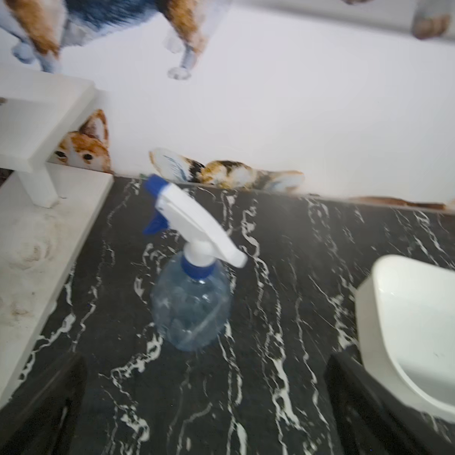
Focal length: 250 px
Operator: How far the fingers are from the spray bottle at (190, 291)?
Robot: The fingertips are 12.9 cm from the spray bottle at (190, 291).
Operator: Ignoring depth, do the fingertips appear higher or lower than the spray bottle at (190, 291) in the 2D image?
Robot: In the 2D image, the fingertips appear lower than the spray bottle at (190, 291).
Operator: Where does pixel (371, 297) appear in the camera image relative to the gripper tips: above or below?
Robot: In the camera image, pixel (371, 297) is above the gripper tips.
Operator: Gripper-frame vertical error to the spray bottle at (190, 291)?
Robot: The TCP, moving up or down in the tool frame to center on the spray bottle at (190, 291), needs to go 6.4 cm down.
